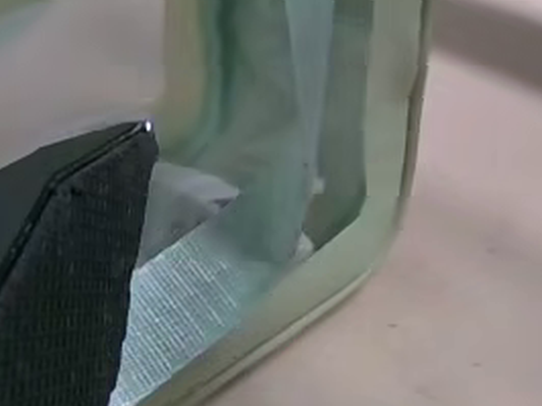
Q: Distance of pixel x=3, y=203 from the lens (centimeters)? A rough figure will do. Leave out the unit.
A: 8
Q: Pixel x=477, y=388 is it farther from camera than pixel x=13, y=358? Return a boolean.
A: true
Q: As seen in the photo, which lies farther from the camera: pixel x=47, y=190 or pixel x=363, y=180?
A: pixel x=363, y=180
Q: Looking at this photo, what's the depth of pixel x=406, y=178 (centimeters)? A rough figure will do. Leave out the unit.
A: 26
